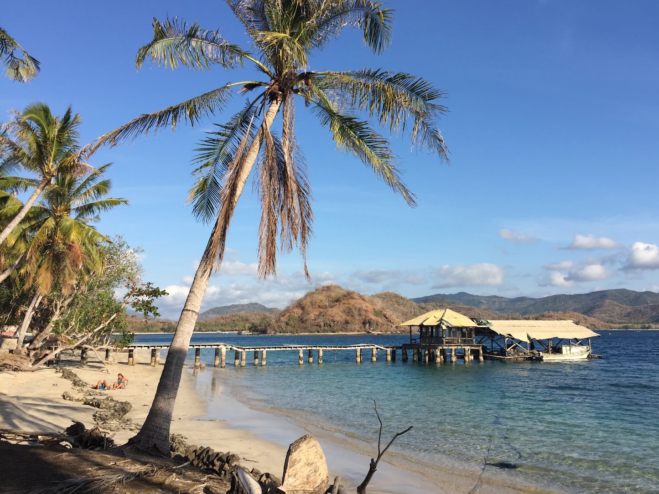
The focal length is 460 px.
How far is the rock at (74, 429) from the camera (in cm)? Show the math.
Endpoints: (67, 435), (83, 424)
Real size ~ 30.5 cm
Size in pixels = sqrt((83 - 67)**2 + (435 - 424)**2) = 19 px
Distance from the camera = focal length * real size / size in pixels = 460 * 30.5 / 19 = 738.4 cm
